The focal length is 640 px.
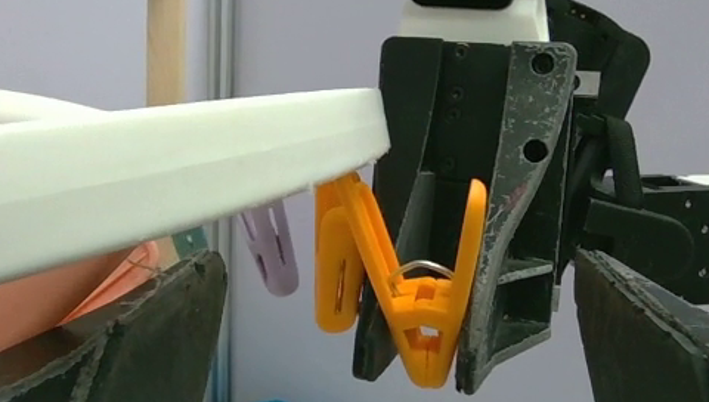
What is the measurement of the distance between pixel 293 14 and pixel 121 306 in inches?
29.95

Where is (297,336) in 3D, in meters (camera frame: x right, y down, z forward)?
(-0.078, 0.188, 0.904)

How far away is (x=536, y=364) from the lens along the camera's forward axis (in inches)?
30.22

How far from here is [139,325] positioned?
0.105 metres

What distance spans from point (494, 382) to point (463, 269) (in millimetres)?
687

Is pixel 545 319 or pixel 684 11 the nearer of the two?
pixel 545 319

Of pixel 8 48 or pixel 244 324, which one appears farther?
pixel 244 324

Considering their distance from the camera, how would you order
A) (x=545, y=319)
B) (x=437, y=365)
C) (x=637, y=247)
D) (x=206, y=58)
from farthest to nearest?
(x=206, y=58), (x=637, y=247), (x=545, y=319), (x=437, y=365)

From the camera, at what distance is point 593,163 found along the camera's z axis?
289 mm

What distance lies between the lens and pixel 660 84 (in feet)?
2.158

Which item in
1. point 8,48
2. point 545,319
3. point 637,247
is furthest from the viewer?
point 8,48

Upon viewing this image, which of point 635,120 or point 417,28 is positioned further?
point 635,120

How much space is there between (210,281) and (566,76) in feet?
0.433

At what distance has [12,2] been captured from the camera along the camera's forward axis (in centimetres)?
61.8

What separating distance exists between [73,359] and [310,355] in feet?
2.747

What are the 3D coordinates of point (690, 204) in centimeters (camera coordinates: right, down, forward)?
(15.7, 0.2, 28.8)

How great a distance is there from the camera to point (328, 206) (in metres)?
0.169

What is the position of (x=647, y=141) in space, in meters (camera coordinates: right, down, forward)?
(0.320, -0.065, 0.673)

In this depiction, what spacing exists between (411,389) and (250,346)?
24.7 cm

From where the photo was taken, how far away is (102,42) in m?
0.710

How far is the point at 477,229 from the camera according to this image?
158 mm

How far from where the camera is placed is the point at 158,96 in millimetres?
457
